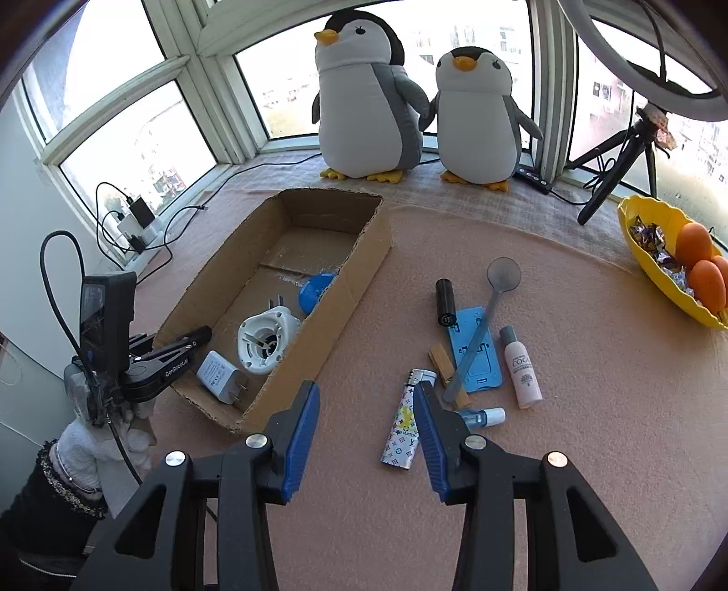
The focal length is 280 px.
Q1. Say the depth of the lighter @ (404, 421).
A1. approx. 20.3 cm

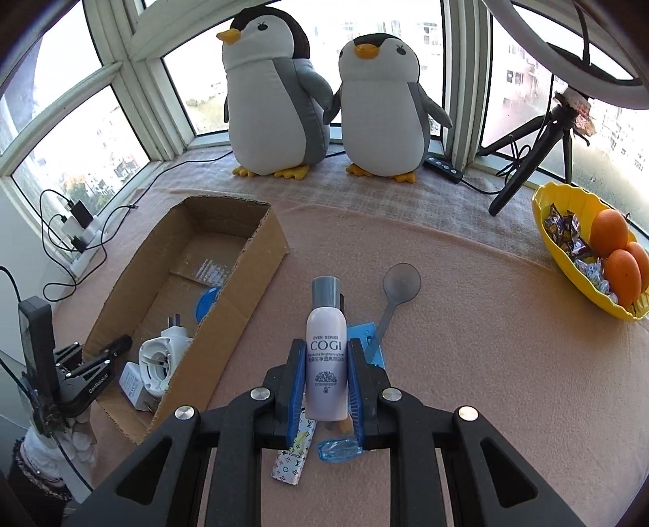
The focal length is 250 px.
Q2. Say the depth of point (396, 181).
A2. approx. 33.2 cm

